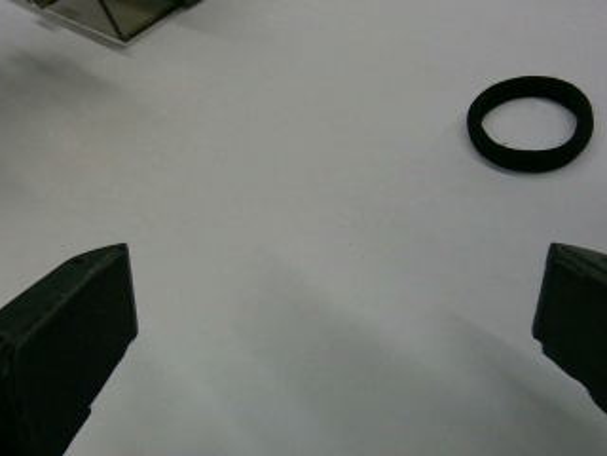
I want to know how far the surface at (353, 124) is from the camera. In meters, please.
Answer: 0.182 m.
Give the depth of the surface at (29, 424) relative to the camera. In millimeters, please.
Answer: 55 mm.
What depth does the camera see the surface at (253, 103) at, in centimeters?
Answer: 20.5 cm.
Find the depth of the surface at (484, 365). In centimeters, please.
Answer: 11.3 cm.
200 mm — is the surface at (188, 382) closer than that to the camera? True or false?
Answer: True.
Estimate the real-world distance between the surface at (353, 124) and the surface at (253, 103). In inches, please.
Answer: 2.2 in.
